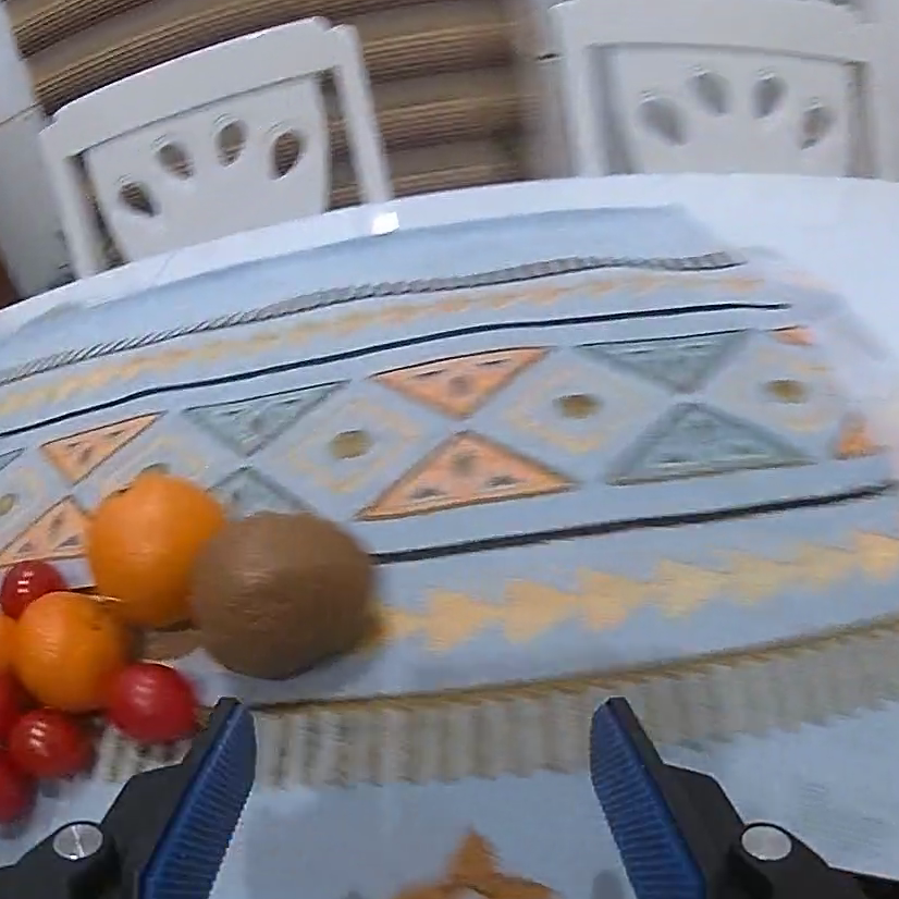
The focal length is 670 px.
Is the breadth of the brown kiwi at pixel (x=280, y=593) smaller than 41 millimetres? Answer yes or no. no
Of the brown kiwi at pixel (x=280, y=593) and the patterned blue cloth at pixel (x=528, y=435), which sits deeper in the scene? the patterned blue cloth
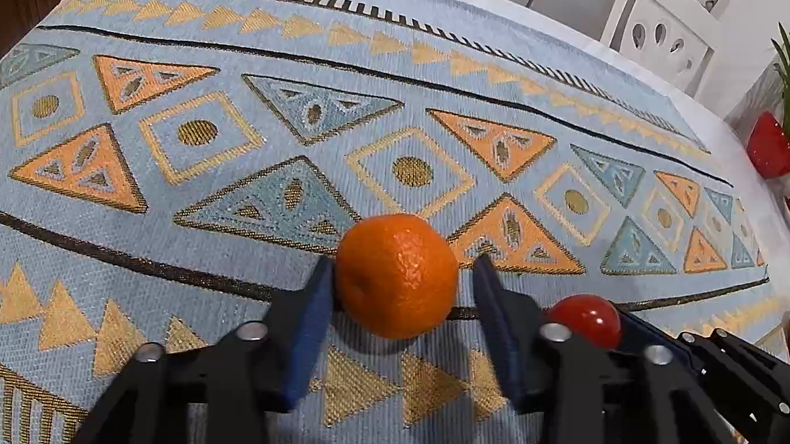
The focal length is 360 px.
Is the breadth of the orange at pixel (x=396, y=276) smaller than 50 millimetres? Answer yes or no. yes
Of the orange at pixel (x=396, y=276) and the patterned tablecloth at pixel (x=181, y=82), which sits deeper in the scene? the patterned tablecloth
